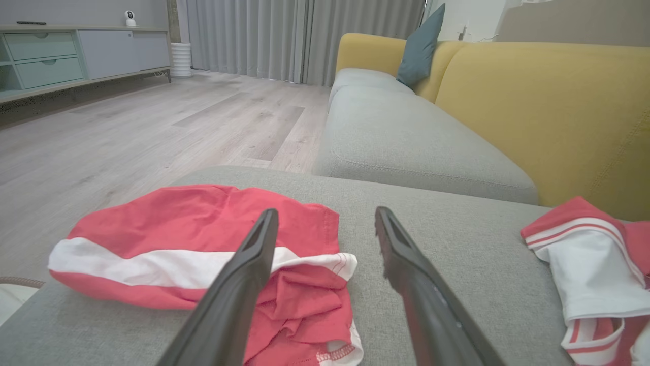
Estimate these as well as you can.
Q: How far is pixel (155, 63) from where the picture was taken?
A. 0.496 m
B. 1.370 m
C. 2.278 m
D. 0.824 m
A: C. 2.278 m
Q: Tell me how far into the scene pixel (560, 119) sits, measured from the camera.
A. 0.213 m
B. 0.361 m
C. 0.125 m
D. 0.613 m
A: D. 0.613 m
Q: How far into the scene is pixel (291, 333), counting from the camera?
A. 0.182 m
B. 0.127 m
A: A. 0.182 m
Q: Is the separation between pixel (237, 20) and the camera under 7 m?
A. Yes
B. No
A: A. Yes
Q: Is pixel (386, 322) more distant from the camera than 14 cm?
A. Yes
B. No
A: A. Yes
